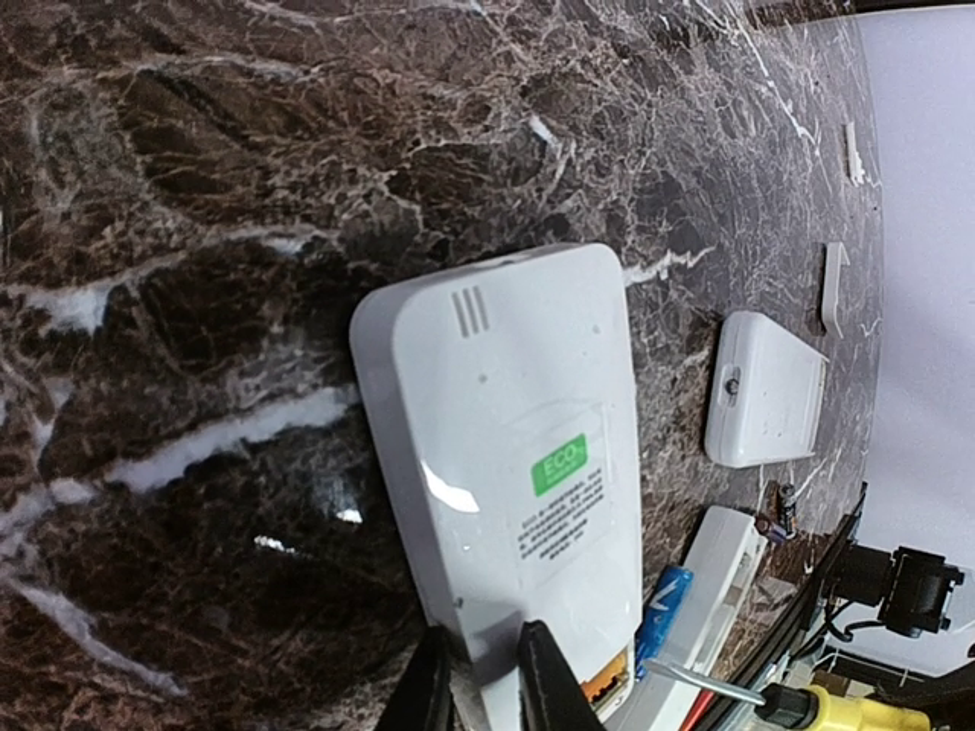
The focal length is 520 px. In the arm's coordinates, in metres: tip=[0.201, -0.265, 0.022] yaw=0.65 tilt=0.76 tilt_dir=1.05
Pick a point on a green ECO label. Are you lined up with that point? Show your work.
Green ECO label: at (570, 456)
Where the gripper would land if lowered straight down: (443, 615)
Error right in the image ≈ 0.016 m
Error up in the image ≈ 0.037 m
Image right, in the arm's axes = (cos(yaw), sin(yaw)) = (cos(0.65), sin(0.65)) = (0.796, 0.605)
Image up, in the arm's axes = (-sin(yaw), cos(yaw)) = (-0.605, 0.796)
Move = error right × image right + error up × image up = 0.016 × (0.796, 0.605) + 0.037 × (-0.605, 0.796) = (-0.010, 0.039) m
Target = tip + move = (0.201, -0.265) + (-0.010, 0.039) = (0.191, -0.226) m
Length of the move = √((-0.010)² + 0.039²) = 0.040 m
Lined up (within 0.02 m)? 0.040 ≥ 0.02, so no
